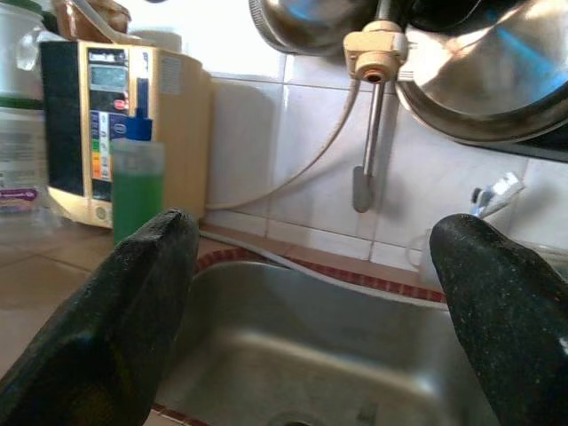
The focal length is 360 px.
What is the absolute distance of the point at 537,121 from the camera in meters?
0.44

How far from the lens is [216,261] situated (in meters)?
0.55

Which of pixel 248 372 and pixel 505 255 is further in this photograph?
pixel 248 372

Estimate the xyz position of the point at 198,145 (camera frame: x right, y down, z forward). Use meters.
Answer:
(-0.139, -0.101, 0.588)

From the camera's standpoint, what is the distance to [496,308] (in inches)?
2.84

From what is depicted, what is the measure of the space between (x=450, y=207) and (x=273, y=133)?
30.7 cm

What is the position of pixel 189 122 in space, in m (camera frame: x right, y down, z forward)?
(-0.142, -0.130, 0.545)

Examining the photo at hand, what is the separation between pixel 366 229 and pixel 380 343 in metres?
0.18

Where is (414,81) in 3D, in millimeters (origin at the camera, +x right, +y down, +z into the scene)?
(175, -169, 481)

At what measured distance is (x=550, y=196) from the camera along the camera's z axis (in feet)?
1.65

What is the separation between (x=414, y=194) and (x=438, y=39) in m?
0.22

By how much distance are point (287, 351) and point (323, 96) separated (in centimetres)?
41.3

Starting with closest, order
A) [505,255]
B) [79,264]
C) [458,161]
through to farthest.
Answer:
1. [505,255]
2. [79,264]
3. [458,161]

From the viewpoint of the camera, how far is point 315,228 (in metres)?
0.62

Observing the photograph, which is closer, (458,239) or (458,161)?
(458,239)

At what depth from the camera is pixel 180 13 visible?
63.1 centimetres

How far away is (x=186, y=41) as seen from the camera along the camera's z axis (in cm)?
63.6

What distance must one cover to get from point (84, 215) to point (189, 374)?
0.29m

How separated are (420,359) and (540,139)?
0.34m

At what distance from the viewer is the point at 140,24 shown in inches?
25.88

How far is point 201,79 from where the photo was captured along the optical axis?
56.0cm

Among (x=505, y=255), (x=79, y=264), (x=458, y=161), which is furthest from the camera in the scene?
(x=458, y=161)

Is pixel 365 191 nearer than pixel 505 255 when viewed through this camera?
No
